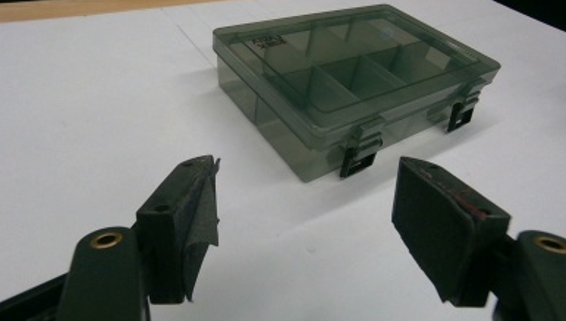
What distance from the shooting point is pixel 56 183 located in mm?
179

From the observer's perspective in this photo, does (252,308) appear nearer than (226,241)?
Yes

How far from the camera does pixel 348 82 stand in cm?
26.9

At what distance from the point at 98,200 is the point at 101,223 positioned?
17mm

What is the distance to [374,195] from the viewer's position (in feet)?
0.691

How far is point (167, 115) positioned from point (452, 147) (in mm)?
225

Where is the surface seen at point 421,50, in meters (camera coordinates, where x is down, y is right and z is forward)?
(-0.102, 0.128, 0.298)

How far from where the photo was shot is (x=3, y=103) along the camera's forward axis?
0.218 metres

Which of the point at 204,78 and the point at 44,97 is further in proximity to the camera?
the point at 204,78

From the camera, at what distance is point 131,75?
0.869 ft

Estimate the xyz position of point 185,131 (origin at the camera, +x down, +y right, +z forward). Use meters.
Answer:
(-0.021, -0.070, 0.227)

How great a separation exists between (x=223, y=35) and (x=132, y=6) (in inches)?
7.63

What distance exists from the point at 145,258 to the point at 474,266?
7.2 cm

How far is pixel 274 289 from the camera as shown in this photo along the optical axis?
157 millimetres

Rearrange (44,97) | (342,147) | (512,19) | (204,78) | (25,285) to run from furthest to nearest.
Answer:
(512,19) → (204,78) → (44,97) → (342,147) → (25,285)

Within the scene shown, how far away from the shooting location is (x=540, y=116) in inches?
12.35

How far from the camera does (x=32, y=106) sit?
0.220 meters

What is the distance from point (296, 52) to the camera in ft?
0.799

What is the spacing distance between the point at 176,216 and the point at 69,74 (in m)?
0.252

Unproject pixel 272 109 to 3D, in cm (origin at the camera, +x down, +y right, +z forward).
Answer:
(-3.2, -0.7, 20.2)

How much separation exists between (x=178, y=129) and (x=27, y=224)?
0.104m

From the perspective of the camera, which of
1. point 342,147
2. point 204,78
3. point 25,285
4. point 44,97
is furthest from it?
point 204,78

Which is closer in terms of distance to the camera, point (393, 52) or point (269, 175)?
point (269, 175)
